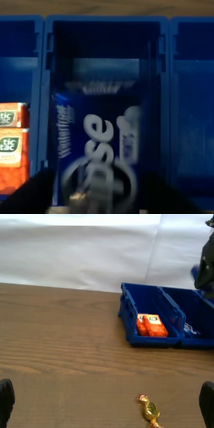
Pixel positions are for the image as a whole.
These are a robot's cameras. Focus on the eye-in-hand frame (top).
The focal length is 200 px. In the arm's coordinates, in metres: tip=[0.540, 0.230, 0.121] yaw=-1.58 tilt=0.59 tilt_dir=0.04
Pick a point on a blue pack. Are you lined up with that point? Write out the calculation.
Blue pack: at (102, 155)
Going straight down, the gripper lands at: (101, 168)
Gap right in the image ≈ 0.001 m
Gap up in the image ≈ 0.008 m
Image right, in the arm's axes = (cos(yaw), sin(yaw)) = (cos(-1.58), sin(-1.58)) = (-0.009, -1.000)
Image up, in the arm's axes = (-sin(yaw), cos(yaw)) = (1.000, -0.009)
Move = gap right × image right + gap up × image up = 0.001 × (-0.009, -1.000) + 0.008 × (1.000, -0.009) = (0.008, -0.001) m
New position = tip + move = (0.540, 0.230) + (0.008, -0.001) = (0.548, 0.229) m
Length of the move = √(0.008² + (-0.001)²) = 0.008 m
Lined up (within 0.02 m)? 0.008 < 0.02, so yes
